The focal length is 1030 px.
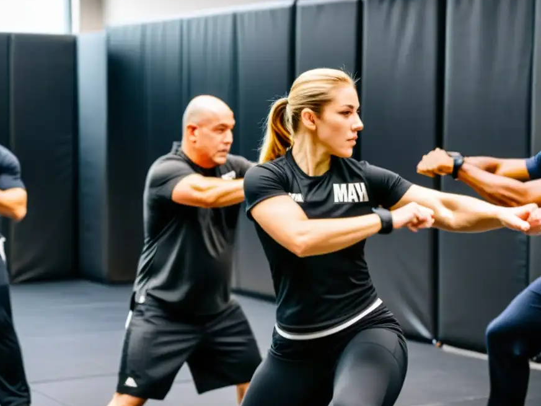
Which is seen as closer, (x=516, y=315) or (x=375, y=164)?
(x=516, y=315)

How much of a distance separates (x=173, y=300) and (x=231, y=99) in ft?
16.5

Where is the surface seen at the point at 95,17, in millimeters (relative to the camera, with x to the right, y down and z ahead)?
(-2100, -2234, 12314)

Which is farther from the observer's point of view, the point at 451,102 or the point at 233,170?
the point at 451,102

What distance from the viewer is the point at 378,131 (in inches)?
311

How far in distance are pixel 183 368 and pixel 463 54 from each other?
2.91 m

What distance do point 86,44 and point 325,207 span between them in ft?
25.2

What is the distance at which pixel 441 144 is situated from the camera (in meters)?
7.48

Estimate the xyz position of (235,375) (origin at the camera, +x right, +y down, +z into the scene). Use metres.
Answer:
(-0.16, 0.81, 4.83)

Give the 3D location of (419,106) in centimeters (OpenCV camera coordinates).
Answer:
(110, -71, 755)

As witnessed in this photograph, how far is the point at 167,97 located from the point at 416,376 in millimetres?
4565

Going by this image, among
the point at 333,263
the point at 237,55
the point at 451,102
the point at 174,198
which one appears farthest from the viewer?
the point at 237,55

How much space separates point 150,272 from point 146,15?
298 inches

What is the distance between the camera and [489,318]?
23.2 feet

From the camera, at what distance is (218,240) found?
187 inches

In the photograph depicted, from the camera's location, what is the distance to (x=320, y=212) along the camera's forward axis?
11.3ft

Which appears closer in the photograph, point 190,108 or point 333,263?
point 333,263

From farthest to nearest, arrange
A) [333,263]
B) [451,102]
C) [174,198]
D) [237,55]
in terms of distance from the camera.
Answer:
[237,55] → [451,102] → [174,198] → [333,263]

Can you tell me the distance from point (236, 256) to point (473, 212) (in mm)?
6221

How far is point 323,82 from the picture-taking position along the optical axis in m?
3.47

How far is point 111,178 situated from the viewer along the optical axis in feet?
34.1

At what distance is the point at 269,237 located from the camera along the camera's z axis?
348 cm

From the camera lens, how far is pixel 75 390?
6.26m
